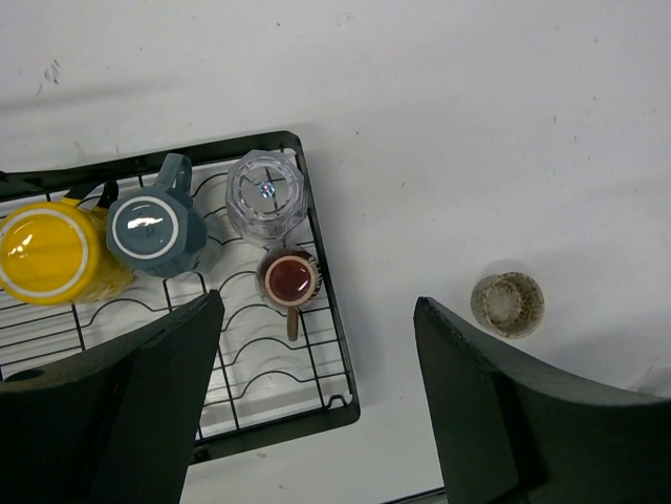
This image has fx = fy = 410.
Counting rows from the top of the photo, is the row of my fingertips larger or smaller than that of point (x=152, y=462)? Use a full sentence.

The row number is smaller for the fingertips.

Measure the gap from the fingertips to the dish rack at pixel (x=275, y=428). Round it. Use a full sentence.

The gap from the gripper tips to the dish rack at pixel (x=275, y=428) is around 30 centimetres.

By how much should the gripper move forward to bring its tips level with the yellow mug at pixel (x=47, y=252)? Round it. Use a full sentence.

In the gripper's forward direction, the gap from the tips to the yellow mug at pixel (x=47, y=252) measures 12 centimetres.

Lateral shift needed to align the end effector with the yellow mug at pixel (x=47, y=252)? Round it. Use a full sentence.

Compared with the fingertips, the yellow mug at pixel (x=47, y=252) sits off to the side by 22 centimetres to the left.

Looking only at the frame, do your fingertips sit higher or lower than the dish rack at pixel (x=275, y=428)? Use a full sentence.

In the frame, the fingertips appear higher than the dish rack at pixel (x=275, y=428).

